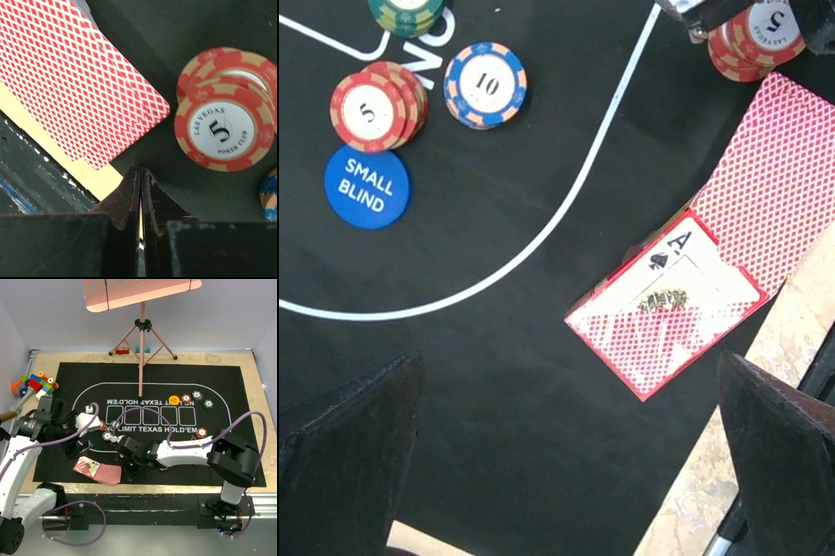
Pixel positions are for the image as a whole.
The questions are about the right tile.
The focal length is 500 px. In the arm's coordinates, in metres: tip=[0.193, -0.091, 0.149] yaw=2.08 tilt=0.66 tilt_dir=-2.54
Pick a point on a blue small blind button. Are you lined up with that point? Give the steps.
Blue small blind button: pixel (366, 185)
Where the gripper would land if lowered straight down: (596, 282)
Offset right in the image ≈ -0.129 m
Offset up in the image ≈ 0.052 m
Image right, in the arm's axes = (cos(yaw), sin(yaw)) = (cos(2.08), sin(2.08)) = (-0.487, 0.873)
Image up, in the arm's axes = (-sin(yaw), cos(yaw)) = (-0.873, -0.487)
Move = offset right × image right + offset up × image up = -0.129 × (-0.487, 0.873) + 0.052 × (-0.873, -0.487) = (0.017, -0.138) m
Goal = tip + move = (0.193, -0.091) + (0.017, -0.138) = (0.210, -0.229) m
Distance to move = √(0.017² + (-0.138)²) = 0.139 m
Lined up (within 0.02 m)? 0.139 ≥ 0.02, so no
